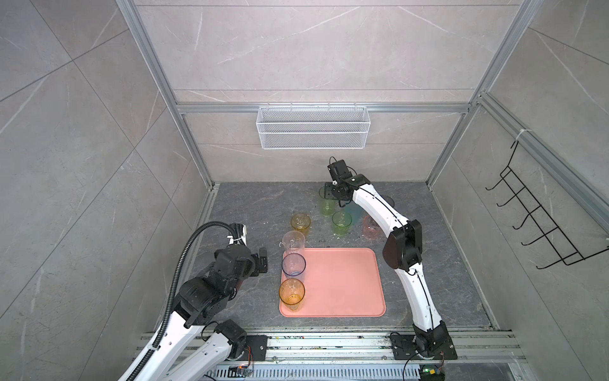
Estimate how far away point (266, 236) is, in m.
1.026
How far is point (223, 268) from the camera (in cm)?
48.2
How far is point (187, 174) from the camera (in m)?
1.045
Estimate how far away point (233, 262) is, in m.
0.483
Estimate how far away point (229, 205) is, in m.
1.139
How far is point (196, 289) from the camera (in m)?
0.457
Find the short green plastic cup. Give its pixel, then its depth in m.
(341, 221), 1.058 m
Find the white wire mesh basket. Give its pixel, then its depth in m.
(282, 131), 0.960 m
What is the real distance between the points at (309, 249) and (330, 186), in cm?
28.6
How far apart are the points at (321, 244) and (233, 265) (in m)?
0.556
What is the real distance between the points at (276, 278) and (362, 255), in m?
0.361
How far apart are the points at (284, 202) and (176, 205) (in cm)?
46.9
